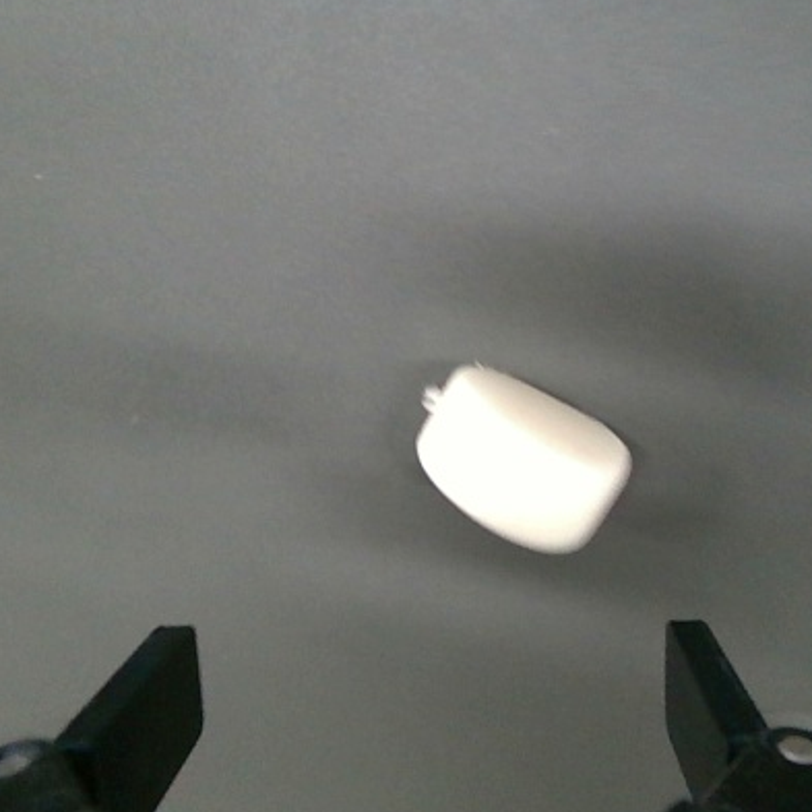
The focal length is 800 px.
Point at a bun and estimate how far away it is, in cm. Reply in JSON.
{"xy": [527, 463], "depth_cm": 24.7}
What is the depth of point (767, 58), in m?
0.226
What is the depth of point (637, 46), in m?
0.228
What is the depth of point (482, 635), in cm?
30.0
